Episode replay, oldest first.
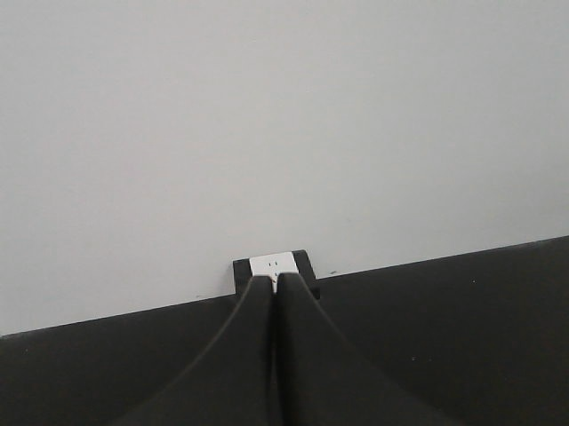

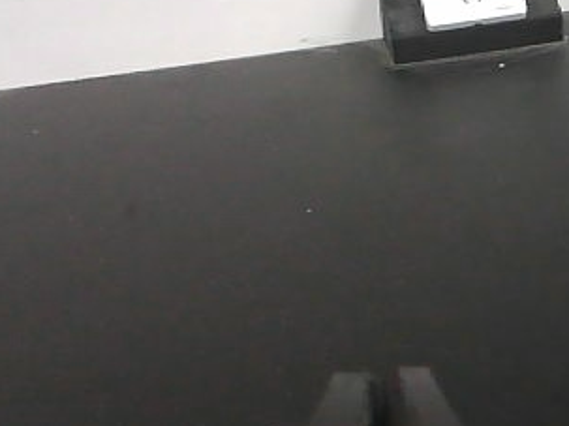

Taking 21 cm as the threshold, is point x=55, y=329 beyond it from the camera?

Yep

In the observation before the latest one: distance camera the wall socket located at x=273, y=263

83.6 cm

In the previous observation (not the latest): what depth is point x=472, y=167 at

92.2 cm

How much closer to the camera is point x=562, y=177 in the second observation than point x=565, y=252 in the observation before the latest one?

37.2 cm

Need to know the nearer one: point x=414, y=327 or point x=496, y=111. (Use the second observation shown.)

Point x=414, y=327

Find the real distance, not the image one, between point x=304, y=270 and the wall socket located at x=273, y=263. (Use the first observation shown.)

6.1 cm

